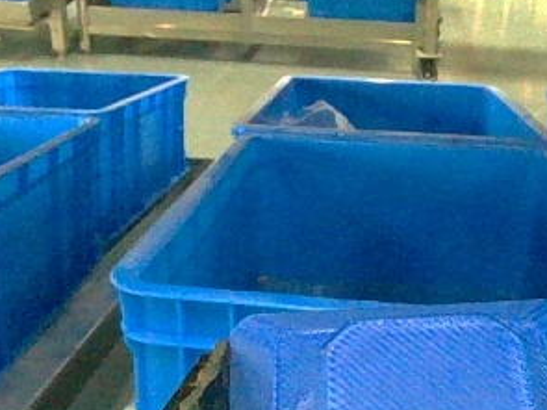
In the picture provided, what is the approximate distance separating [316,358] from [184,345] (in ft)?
1.01

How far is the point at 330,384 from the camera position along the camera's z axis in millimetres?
77

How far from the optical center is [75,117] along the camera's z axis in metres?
0.83

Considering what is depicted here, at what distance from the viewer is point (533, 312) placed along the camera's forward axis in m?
0.09

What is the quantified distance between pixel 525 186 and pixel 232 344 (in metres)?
0.70

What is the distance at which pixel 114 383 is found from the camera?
580mm

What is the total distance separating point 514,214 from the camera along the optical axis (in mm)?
746

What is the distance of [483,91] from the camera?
1.16m

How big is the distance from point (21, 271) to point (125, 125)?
1.149 ft

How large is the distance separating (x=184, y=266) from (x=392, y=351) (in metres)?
0.42

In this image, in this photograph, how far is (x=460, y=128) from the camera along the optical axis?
117.4cm

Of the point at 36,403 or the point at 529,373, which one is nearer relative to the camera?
the point at 529,373

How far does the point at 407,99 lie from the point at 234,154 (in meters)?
0.57

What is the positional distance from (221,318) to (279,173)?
41.2 centimetres

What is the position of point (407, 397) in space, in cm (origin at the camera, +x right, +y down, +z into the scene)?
(1.3, 1.9, 7.4)

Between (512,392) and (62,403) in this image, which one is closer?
(512,392)

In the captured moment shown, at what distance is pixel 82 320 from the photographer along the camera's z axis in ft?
2.13

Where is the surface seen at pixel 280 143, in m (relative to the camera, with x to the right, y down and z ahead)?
(0.008, -0.062, 0.768)

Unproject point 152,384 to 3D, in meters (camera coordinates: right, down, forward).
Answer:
(-0.062, 0.094, 0.394)

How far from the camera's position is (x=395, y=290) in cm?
78.0
